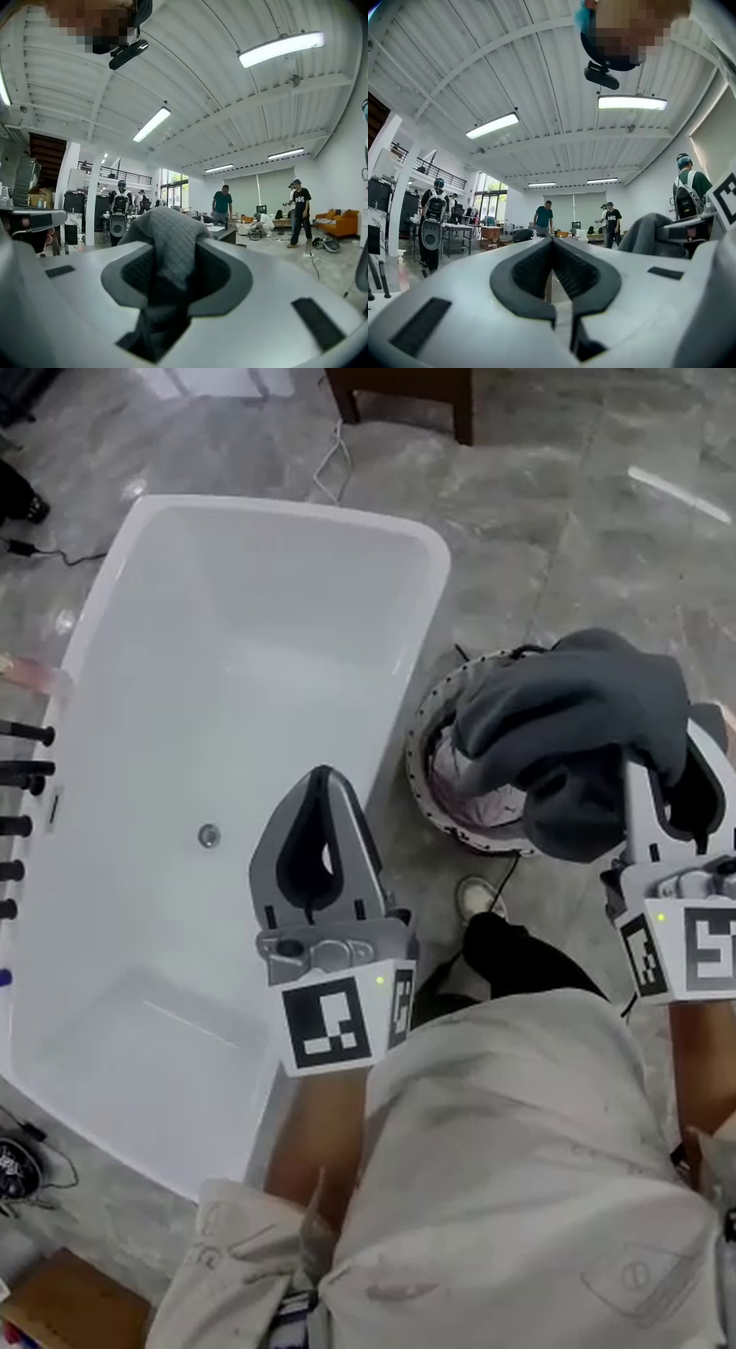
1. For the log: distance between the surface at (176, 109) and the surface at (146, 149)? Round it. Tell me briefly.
The straight-line distance between the surface at (176, 109) and the surface at (146, 149) is 190 cm.
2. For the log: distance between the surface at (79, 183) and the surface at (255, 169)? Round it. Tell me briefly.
The straight-line distance between the surface at (79, 183) and the surface at (255, 169) is 733 cm.
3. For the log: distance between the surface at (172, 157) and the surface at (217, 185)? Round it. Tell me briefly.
The straight-line distance between the surface at (172, 157) and the surface at (217, 185) is 291 cm.
